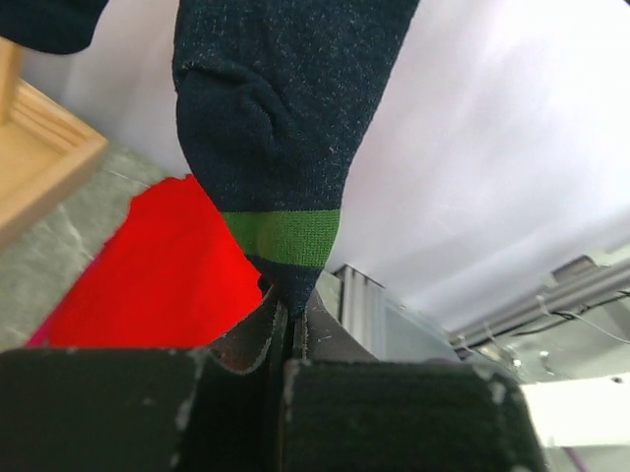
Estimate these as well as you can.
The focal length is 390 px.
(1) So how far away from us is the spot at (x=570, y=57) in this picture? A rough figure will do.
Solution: Approx. 43 cm.
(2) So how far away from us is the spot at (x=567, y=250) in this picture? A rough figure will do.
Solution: Approx. 63 cm.
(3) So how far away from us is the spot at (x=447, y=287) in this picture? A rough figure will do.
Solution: Approx. 70 cm.
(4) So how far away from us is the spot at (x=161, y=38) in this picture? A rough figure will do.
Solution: Approx. 44 cm.
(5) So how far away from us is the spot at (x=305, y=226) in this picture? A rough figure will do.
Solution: Approx. 12 cm.
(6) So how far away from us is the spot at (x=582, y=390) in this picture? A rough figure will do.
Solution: Approx. 34 cm.
